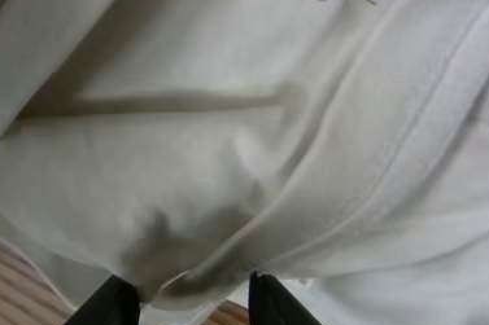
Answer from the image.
> What vertical correction in the tool frame aligns the tool tip with the white cloth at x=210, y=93?
a. up 0.044 m
b. down 0.044 m
a
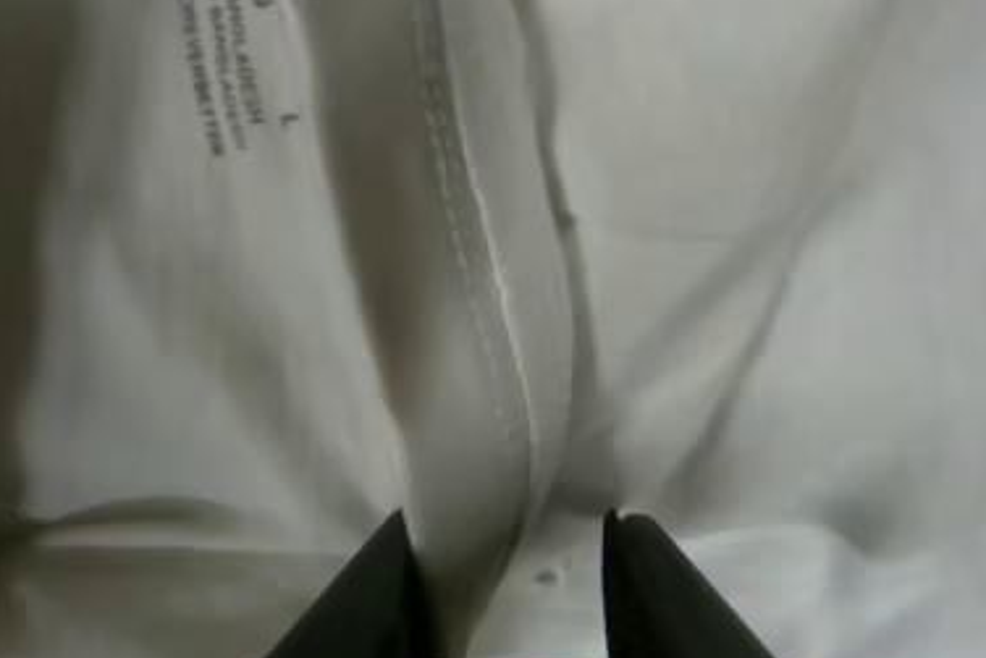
> What vertical correction in the tool frame aligns the tool tip with the white cloth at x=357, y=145?
a. down 0.044 m
b. up 0.044 m
b
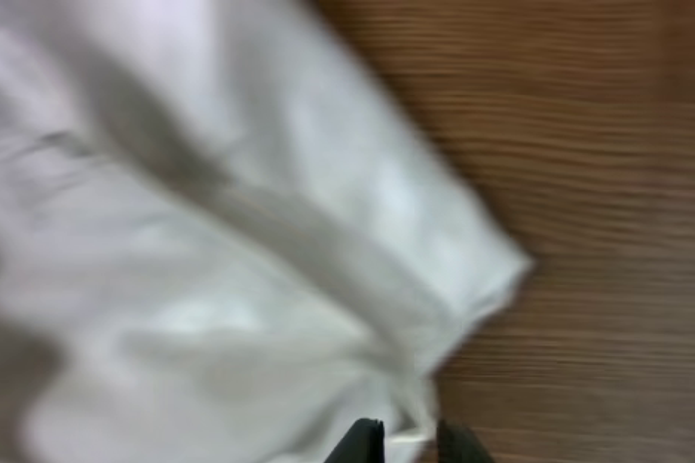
> What vertical correction in the tool frame aligns the tool tip with the white cloth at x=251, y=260?
Up 0.011 m.
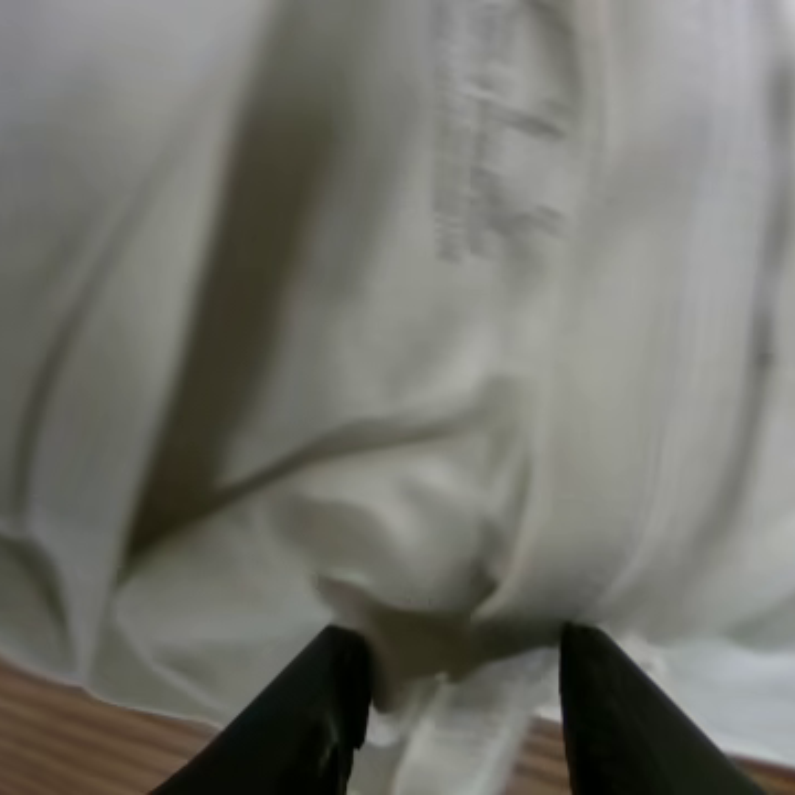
> What vertical correction in the tool frame aligns the tool tip with the white cloth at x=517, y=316?
a. down 0.045 m
b. up 0.045 m
b
